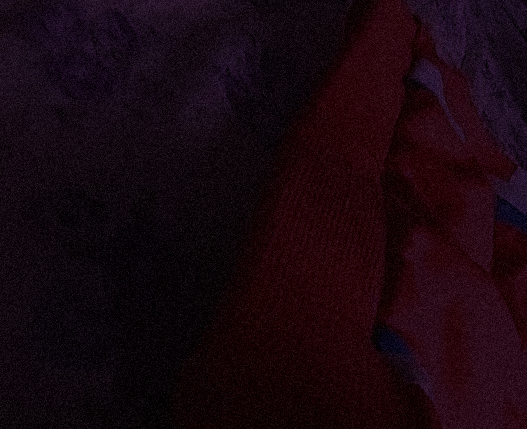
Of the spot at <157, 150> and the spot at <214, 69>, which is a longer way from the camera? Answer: spot at <214, 69>
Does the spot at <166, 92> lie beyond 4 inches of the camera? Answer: Yes.
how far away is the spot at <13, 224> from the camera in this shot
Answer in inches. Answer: 3.7
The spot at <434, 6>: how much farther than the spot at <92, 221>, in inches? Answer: 9.8
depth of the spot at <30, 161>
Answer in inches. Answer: 4.0
